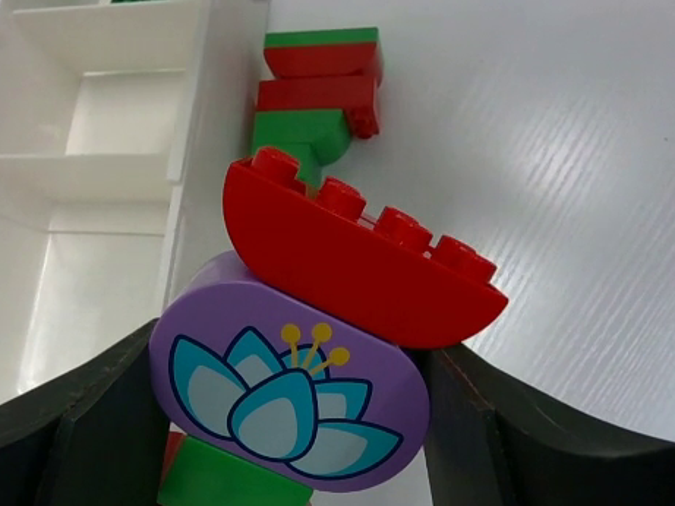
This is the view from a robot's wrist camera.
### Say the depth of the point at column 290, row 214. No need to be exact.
11 cm

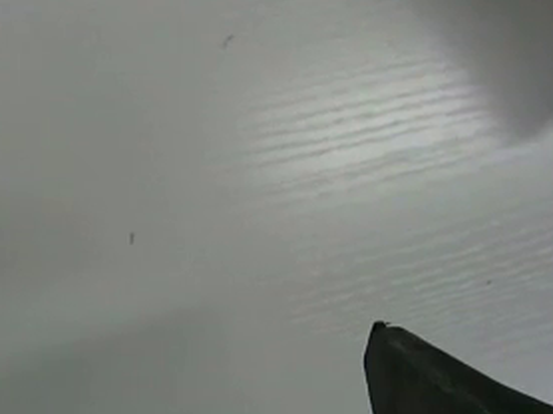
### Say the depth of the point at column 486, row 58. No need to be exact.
28 cm

